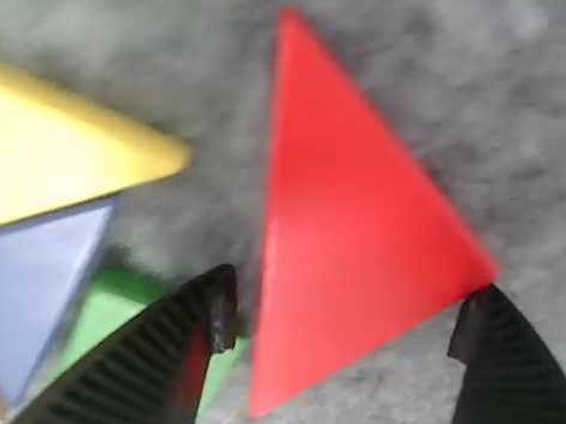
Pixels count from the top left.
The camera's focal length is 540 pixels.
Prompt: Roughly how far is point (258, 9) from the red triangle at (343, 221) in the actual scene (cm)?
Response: About 4.5cm

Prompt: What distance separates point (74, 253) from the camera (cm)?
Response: About 11.7cm

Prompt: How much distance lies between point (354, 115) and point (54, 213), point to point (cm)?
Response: About 6.5cm

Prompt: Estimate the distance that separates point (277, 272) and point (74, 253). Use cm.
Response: About 4.4cm

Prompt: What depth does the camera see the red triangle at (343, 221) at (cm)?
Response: About 11.3cm

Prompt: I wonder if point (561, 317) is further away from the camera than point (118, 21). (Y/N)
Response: Y

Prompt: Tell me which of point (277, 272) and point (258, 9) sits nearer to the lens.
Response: Point (258, 9)

